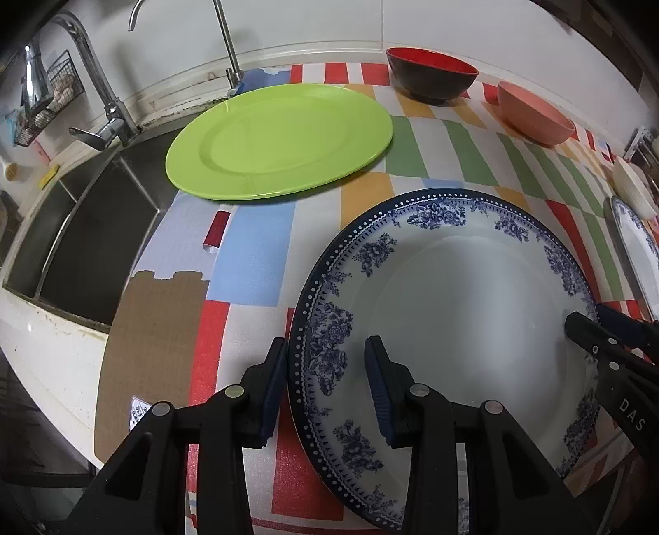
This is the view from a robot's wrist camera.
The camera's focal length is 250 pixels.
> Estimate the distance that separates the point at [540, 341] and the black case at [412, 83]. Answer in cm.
This photo doesn't show any black case.
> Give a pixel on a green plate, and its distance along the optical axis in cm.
[280, 140], 19.5cm
